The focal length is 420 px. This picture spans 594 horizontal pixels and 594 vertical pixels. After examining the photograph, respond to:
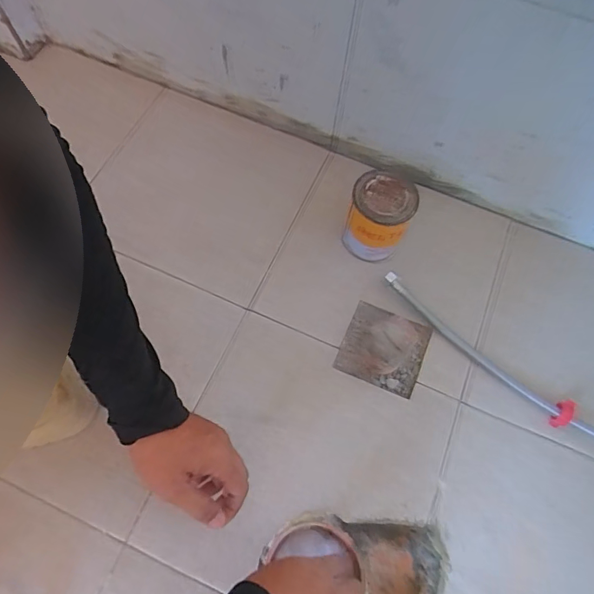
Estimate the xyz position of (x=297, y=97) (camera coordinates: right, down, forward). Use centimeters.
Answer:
(0.0, -27.4, 57.9)

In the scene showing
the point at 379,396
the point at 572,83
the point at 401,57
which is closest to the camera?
the point at 572,83

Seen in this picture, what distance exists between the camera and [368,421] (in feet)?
1.650

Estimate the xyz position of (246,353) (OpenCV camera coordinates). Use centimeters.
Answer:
(-6.3, 7.1, 53.3)

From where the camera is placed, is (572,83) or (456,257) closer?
(572,83)

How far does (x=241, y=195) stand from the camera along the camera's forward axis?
62.7 centimetres

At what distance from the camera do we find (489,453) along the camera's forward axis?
0.489 m

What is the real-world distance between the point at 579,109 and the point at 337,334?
0.348 metres

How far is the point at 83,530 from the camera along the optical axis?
448 millimetres

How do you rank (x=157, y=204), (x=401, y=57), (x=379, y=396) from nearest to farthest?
1. (x=401, y=57)
2. (x=379, y=396)
3. (x=157, y=204)

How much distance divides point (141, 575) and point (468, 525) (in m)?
0.349

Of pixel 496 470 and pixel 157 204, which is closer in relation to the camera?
pixel 496 470

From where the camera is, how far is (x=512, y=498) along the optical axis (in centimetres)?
47.0

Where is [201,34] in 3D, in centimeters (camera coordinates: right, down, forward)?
(-12.5, -34.2, 55.2)

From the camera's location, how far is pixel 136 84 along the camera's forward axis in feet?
2.192

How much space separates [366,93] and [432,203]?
0.175 m

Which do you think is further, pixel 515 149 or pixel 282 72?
pixel 282 72

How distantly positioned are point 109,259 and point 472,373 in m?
0.428

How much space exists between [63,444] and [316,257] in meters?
0.382

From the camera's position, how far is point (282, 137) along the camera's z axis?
0.641m

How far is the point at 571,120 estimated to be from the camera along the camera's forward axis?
17.01 inches

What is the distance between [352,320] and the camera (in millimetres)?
554

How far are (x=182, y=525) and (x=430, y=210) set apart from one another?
49.6 centimetres
